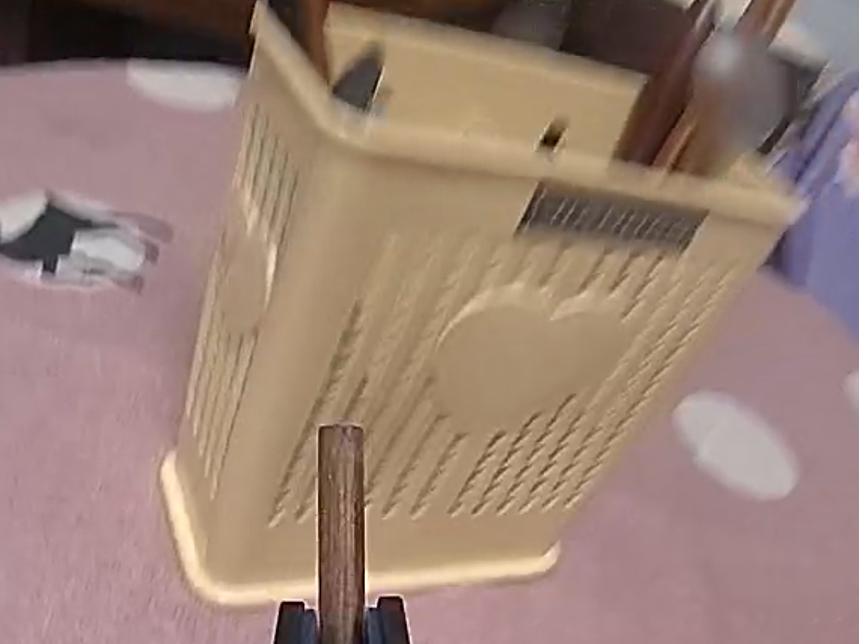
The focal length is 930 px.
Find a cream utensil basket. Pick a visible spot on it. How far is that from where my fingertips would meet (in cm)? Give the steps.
Where the fingertips would meet: at (340, 633), depth ≈ 13.1 cm
Cream utensil basket: at (443, 269), depth ≈ 19.9 cm
Ahead = object depth - fingertip depth = 19.9 - 13.1 = 6.8 cm
Right of the fingertips ≈ 2.2 cm
Down from the fingertips ≈ -6.1 cm
Distance = sqrt(ahead^2 + right^2 + down^2) = sqrt(6.8^2 + 2.2^2 + (-6.1)^2) = 9.4 cm
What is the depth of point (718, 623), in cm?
32.1
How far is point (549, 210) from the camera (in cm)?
19.5
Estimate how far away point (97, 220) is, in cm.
40.0
